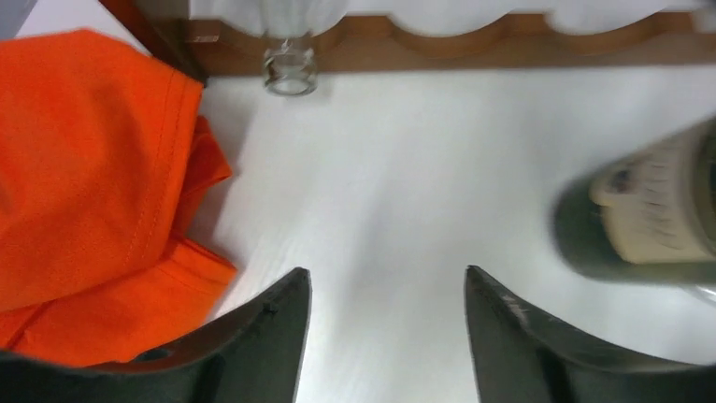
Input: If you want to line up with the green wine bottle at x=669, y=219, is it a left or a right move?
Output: Right, as far as I can tell.
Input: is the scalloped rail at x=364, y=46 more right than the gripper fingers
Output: No.
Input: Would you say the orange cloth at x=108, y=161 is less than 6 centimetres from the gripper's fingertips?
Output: No.
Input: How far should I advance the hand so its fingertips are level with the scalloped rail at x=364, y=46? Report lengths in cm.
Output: About 16 centimetres.
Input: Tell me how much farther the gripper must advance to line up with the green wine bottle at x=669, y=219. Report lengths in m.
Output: 0.02 metres ahead.
